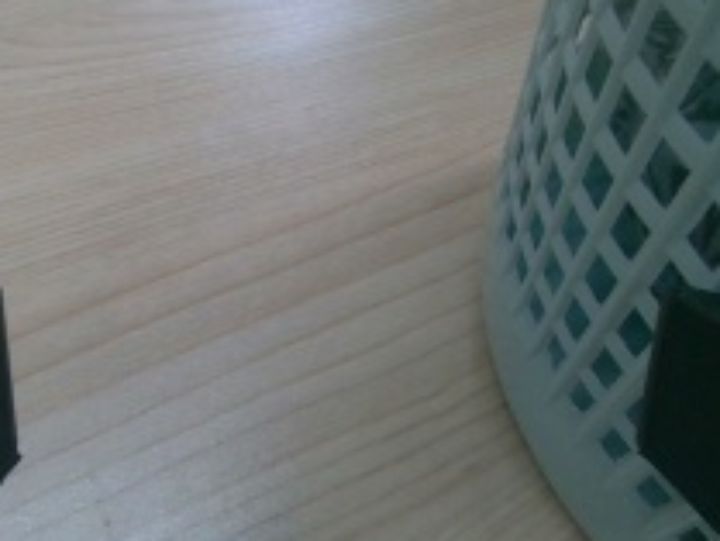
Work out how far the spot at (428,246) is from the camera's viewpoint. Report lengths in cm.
Estimated at 21 cm.
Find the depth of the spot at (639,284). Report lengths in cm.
The depth is 11 cm.
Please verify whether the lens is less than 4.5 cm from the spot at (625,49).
Nope.
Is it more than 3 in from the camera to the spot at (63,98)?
Yep.
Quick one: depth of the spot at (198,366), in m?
Looks like 0.17 m.
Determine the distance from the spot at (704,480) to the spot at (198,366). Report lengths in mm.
114 mm or so.
